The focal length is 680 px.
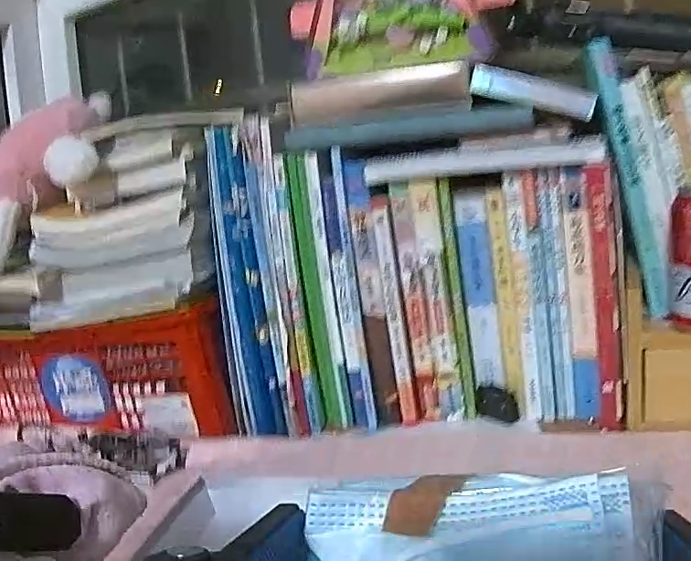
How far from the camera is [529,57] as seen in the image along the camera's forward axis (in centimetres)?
57.8

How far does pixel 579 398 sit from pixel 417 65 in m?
0.339

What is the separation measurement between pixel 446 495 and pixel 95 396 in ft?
2.076

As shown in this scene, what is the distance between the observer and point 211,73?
36.42 inches

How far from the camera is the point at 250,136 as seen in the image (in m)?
0.582

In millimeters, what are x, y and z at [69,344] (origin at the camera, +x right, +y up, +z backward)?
(-294, -59, -680)

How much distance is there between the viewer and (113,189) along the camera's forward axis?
65.0 cm

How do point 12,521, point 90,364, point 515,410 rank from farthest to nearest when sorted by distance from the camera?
1. point 90,364
2. point 515,410
3. point 12,521

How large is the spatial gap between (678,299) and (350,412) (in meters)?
0.321

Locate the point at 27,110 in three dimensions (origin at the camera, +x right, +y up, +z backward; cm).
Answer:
(-46.2, 24.9, -88.5)

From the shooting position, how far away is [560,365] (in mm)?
584

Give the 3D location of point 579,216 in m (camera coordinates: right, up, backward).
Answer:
(0.192, 0.056, -0.542)

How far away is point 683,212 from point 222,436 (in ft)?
1.516

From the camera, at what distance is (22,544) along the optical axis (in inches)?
6.80

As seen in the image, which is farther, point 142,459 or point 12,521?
point 142,459

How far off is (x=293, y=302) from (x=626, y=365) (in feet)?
0.975

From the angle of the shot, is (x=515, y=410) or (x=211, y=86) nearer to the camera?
(x=515, y=410)

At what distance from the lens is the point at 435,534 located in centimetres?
13.0

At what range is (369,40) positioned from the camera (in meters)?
0.620

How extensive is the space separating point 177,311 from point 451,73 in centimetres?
31.7

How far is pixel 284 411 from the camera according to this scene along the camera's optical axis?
64.5 centimetres

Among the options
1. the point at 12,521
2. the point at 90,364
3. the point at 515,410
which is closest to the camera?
the point at 12,521

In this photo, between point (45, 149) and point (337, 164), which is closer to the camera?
point (337, 164)
